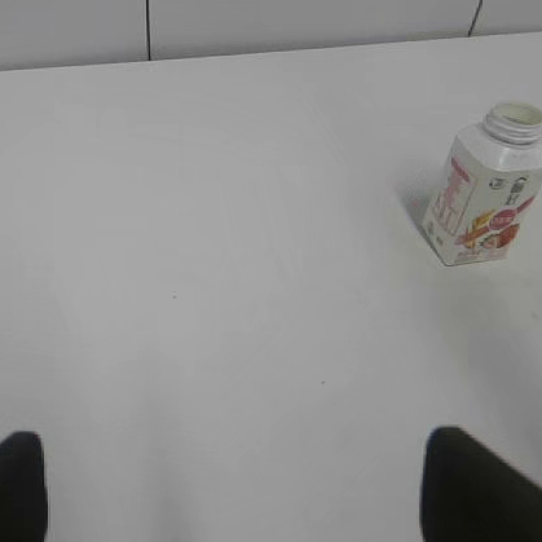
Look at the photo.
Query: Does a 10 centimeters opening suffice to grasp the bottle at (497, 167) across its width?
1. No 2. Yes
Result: 2
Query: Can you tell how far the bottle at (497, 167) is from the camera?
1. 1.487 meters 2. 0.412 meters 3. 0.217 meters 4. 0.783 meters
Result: 2
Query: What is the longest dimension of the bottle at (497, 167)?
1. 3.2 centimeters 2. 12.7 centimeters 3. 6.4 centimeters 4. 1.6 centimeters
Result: 2
